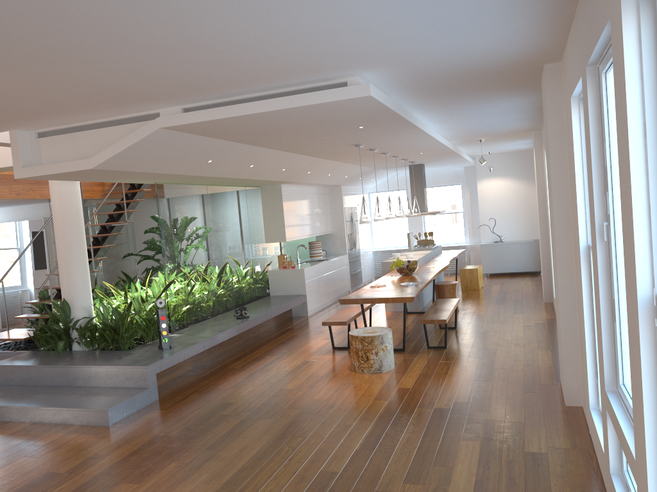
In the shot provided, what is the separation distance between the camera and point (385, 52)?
12.1 feet

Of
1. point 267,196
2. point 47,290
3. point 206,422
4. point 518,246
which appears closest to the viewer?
point 206,422

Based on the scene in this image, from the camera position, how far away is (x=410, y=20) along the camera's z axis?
3080 millimetres

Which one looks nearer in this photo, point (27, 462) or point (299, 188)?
point (27, 462)

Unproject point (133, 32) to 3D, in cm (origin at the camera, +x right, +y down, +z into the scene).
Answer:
(-100, -109, 290)

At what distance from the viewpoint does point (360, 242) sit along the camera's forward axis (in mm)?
12957

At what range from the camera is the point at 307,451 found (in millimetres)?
4107

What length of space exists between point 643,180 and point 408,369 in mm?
4341

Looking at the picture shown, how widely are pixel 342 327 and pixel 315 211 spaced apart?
3.30m

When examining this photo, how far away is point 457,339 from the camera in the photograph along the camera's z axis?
278 inches

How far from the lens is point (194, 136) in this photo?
5.24 metres

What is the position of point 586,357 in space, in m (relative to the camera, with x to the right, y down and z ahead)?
(1.79, 0.77, 3.95)

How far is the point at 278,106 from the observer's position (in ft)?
14.2

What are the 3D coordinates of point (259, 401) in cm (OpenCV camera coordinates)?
(-65, 146, 534)

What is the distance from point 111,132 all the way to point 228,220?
372cm

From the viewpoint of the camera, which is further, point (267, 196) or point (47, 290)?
point (267, 196)

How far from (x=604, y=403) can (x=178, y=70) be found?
321cm

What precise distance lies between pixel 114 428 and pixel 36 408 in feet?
2.93

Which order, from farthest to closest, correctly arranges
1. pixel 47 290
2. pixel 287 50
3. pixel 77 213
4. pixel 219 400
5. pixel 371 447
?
pixel 47 290
pixel 77 213
pixel 219 400
pixel 371 447
pixel 287 50

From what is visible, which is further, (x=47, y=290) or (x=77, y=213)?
(x=47, y=290)

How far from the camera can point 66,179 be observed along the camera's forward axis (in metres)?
5.65

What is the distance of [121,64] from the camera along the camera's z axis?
3.43 m

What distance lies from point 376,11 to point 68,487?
142 inches
